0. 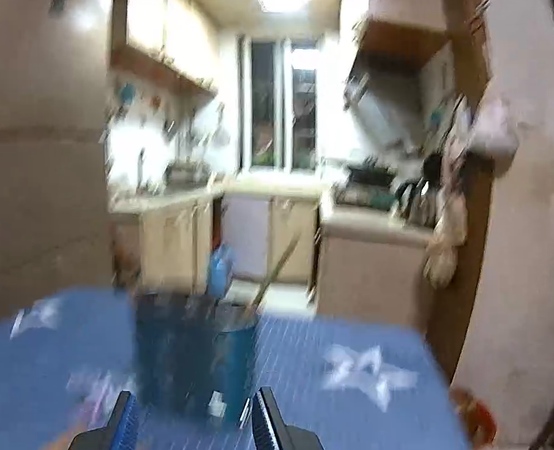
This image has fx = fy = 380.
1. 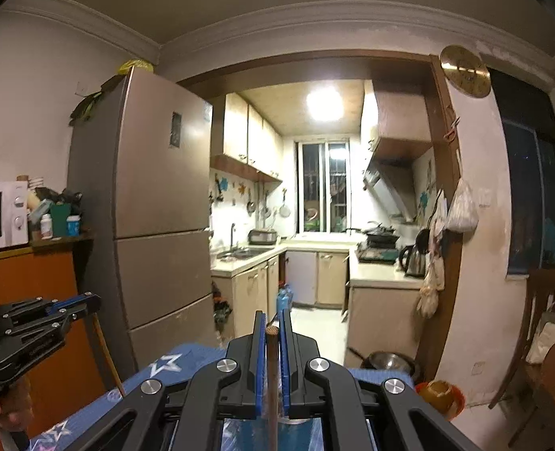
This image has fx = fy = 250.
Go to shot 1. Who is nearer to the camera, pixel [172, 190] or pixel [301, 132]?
pixel [172, 190]

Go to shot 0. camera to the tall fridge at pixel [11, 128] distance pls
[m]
0.76m

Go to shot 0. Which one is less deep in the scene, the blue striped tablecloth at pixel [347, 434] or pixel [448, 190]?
the blue striped tablecloth at pixel [347, 434]

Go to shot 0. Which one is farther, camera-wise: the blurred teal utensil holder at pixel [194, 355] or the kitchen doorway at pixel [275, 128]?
the kitchen doorway

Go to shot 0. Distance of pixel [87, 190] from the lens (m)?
1.09m

